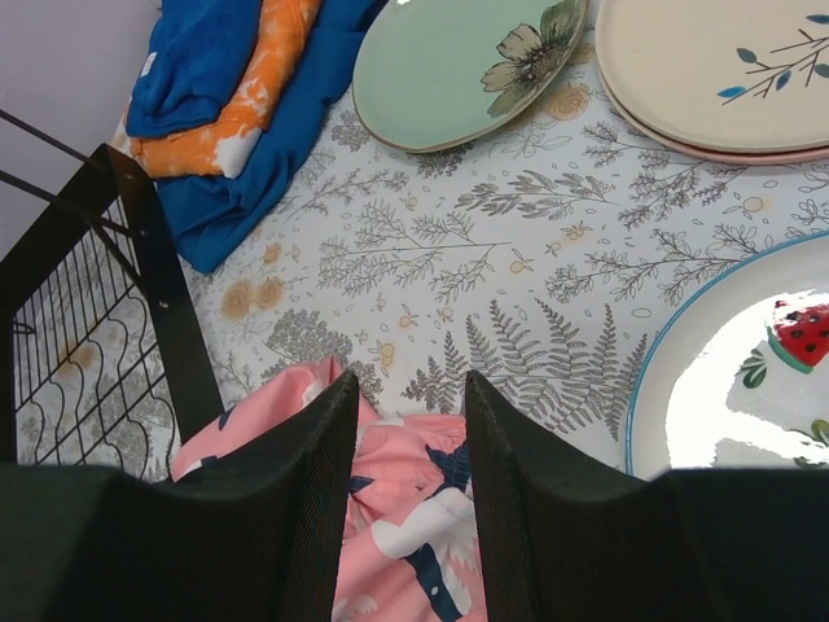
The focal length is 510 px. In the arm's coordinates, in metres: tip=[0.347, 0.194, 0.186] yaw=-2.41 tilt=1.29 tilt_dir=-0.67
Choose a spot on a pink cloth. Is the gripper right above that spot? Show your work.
Pink cloth: at (409, 563)
Where the gripper would land: (564, 446)
Error right in the picture: about -0.065 m
Error up in the picture: about -0.059 m
Picture right, in the arm's axes = (cos(yaw), sin(yaw)) = (cos(-2.41), sin(-2.41)) = (-0.744, -0.668)
Picture up, in the arm's axes = (-sin(yaw), cos(yaw)) = (0.668, -0.744)
Move = error right * picture right + error up * picture up = -0.065 * (-0.744, -0.668) + (-0.059) * (0.668, -0.744) = (0.009, 0.087) m
Goal = tip + move = (0.347, 0.194) + (0.009, 0.087) = (0.356, 0.281) m
Length of the move = sqrt(0.009^2 + 0.087^2) = 0.087 m
Lined up (within 0.02 m)? 0.087 >= 0.02, so no
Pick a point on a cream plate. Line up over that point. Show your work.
Cream plate: at (723, 77)
Where the gripper would land: (564, 446)
Error right in the picture: about 0.117 m
Error up in the picture: about 0.193 m
Picture right, in the arm's axes = (cos(yaw), sin(yaw)) = (cos(-2.41), sin(-2.41)) = (-0.744, -0.668)
Picture up, in the arm's axes = (-sin(yaw), cos(yaw)) = (0.668, -0.744)
Move = error right * picture right + error up * picture up = 0.117 * (-0.744, -0.668) + 0.193 * (0.668, -0.744) = (0.042, -0.222) m
Goal = tip + move = (0.347, 0.194) + (0.042, -0.222) = (0.389, -0.028) m
Length of the move = sqrt(0.042^2 + (-0.222)^2) = 0.226 m
Lined up before moving (within 0.02 m)? 0.226 >= 0.02, so no
